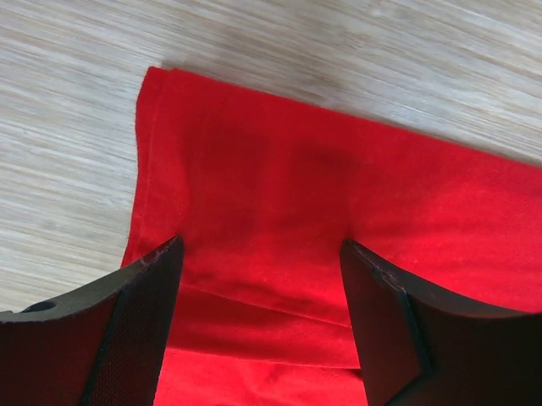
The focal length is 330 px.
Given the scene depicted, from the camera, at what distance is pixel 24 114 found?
5.00 inches

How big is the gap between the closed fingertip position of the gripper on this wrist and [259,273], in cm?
1.6

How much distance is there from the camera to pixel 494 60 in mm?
115

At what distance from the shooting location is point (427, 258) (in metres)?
0.154

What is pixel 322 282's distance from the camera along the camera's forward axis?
15.8 centimetres

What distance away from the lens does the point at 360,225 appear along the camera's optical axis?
0.145 meters

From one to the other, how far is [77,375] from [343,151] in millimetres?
108

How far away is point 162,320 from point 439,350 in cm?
8.9

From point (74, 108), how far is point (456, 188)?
0.510 ft

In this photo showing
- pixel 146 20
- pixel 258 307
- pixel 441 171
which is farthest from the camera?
pixel 258 307

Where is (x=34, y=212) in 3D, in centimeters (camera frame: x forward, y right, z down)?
(14.9, -10.7, 0.4)

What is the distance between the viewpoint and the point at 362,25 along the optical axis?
0.111 meters

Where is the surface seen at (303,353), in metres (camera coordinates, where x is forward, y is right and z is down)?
(0.174, 0.017, 0.078)

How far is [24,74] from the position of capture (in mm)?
120

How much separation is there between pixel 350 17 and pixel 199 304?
0.453ft

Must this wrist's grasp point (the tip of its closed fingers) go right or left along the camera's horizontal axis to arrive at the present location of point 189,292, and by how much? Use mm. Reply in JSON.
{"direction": "left", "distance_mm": 37}

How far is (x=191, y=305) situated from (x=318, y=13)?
0.449 ft

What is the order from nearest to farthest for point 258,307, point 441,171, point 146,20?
point 146,20 → point 441,171 → point 258,307

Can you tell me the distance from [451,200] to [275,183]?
75 mm

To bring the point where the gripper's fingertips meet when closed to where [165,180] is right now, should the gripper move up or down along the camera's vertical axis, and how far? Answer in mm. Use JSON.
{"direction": "up", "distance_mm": 28}

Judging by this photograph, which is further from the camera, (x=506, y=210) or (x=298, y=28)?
(x=506, y=210)

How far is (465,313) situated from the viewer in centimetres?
6.4

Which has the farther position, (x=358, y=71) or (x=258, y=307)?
(x=258, y=307)

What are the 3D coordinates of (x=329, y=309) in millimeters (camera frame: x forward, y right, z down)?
(165, 29, 52)

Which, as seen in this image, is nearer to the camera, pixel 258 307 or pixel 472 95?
pixel 472 95

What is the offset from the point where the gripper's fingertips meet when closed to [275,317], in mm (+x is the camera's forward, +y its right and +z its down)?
(18, 5, 39)

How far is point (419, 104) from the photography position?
123 mm
